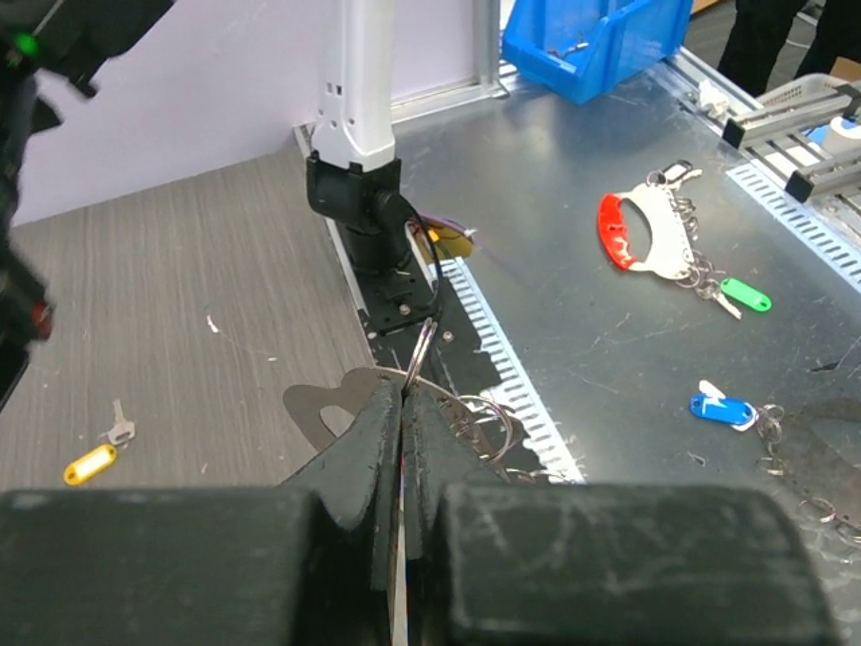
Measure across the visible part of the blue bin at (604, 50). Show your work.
True span ≈ 25.0 cm
Edges: (502, 51), (676, 51)
Span in the image = 676 − 502 = 174 px
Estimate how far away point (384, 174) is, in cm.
52.4
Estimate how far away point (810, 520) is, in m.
0.434
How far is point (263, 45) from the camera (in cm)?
73.2
